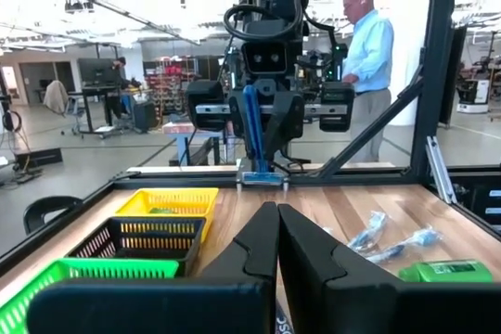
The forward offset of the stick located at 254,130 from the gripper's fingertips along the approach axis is 169 mm.
